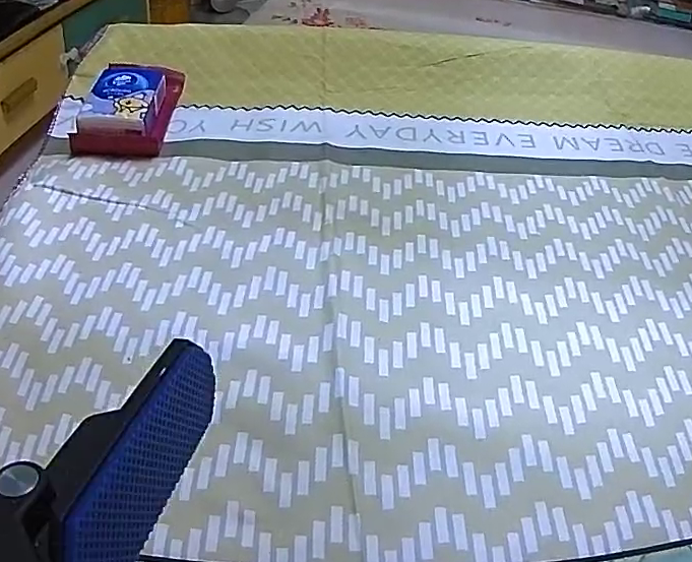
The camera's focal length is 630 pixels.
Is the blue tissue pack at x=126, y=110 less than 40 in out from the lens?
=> Yes
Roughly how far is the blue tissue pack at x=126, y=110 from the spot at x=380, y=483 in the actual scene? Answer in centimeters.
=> It's about 30.7 cm.
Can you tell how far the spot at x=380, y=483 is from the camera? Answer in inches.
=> Maybe 9.9 in.
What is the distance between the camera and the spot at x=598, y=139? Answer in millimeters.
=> About 454 mm from the camera.
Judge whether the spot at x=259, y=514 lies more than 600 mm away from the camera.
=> No
